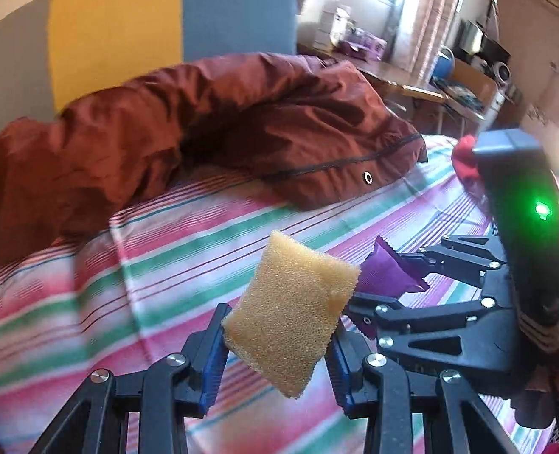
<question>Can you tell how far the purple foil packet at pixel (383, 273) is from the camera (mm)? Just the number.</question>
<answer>168</answer>
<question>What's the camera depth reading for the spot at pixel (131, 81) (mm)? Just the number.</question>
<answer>178</answer>
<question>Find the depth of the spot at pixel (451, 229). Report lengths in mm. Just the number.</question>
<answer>295</answer>
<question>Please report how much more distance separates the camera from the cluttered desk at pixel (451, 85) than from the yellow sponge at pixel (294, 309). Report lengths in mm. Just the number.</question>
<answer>1159</answer>
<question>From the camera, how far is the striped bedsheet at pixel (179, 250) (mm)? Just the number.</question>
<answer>204</answer>
